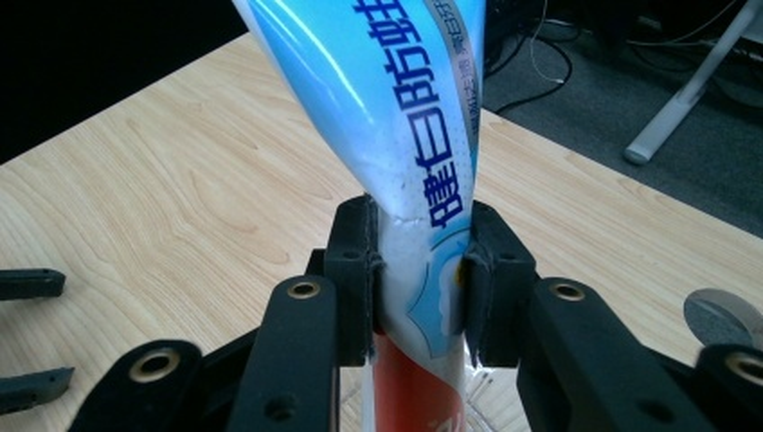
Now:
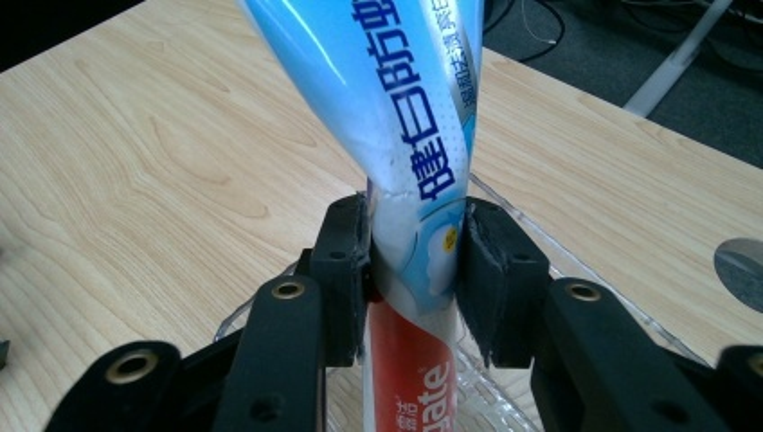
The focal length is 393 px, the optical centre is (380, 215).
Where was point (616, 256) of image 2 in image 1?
hidden
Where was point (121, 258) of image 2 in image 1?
[164, 297]
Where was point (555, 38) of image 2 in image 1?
[562, 78]
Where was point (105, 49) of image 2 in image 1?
[152, 109]
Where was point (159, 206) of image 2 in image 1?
[196, 251]
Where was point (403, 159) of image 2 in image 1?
moved
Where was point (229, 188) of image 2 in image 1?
[256, 236]
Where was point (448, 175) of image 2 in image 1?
moved
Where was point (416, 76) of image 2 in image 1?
moved
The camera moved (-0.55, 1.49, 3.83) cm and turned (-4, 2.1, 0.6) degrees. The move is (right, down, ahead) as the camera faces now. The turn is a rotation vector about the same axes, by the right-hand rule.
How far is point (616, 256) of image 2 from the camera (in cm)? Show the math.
Same point in image 1: hidden, so can't triangulate
Depth by eye ≈ 23.3 cm
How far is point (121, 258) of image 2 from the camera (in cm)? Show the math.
Same point in image 1: (164, 297)
Lens distortion: small
Without the rotation = (164, 297) rotated by (4, -2.1, -0.6) degrees = (148, 272)
Parallax in x = 148 - 121 = 27 px
Pixels from centre = 148 - 380 = -232 px
Depth = (focal length * move right - pixels from centre * move ahead) / parallax = (393 * (-0.55) - (-232) * 3.83) / 27 = (-216.15 - (-888.56)) / 27 = 672.41 / 27 = 24.9 cm
